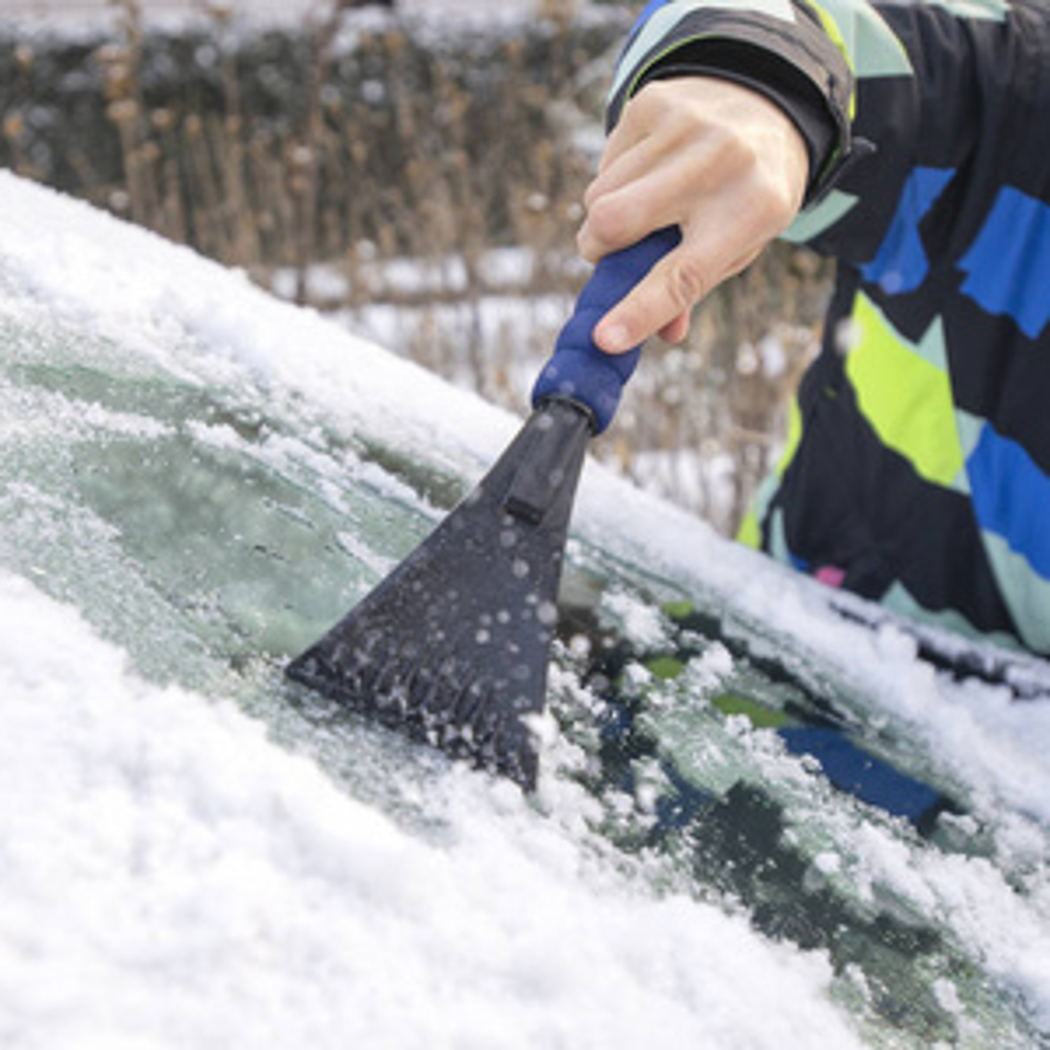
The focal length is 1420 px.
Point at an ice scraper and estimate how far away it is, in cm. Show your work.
Pixel: (491, 565)
Edge pixels: (407, 733), (666, 229)
Size in pixels = sqrt((666 - 407)^2 + (733 - 229)^2) = 567 px
Actual size: about 20.0 cm
Depth = focal length * actual size / size in pixels = 1420 * 20.0 / 567 = 50.1 cm
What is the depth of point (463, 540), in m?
0.518
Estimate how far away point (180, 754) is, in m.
0.389
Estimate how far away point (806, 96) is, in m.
0.608
